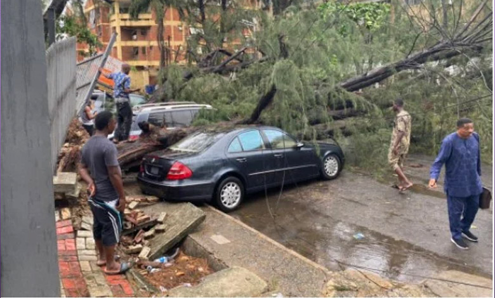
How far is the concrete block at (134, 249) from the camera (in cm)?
615.2
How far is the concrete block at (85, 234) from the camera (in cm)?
556.2
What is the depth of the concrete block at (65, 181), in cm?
583.6
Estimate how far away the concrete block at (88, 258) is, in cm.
509.2
